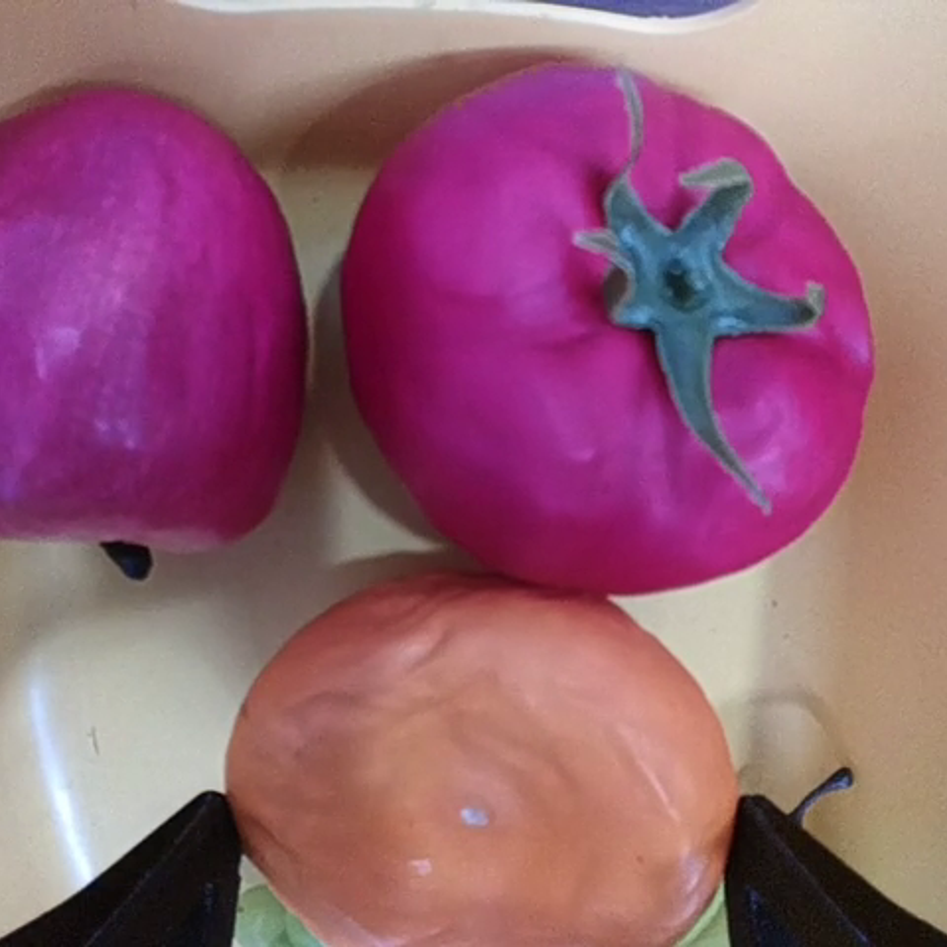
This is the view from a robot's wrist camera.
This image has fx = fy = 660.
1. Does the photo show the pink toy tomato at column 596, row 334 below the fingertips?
no
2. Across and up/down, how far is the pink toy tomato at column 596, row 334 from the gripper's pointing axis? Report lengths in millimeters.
12 mm to the right; 74 mm up
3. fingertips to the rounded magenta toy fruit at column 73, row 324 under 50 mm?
no
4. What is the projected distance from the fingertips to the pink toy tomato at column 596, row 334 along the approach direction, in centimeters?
0.8 cm
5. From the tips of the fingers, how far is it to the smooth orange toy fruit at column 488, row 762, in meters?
0.023 m
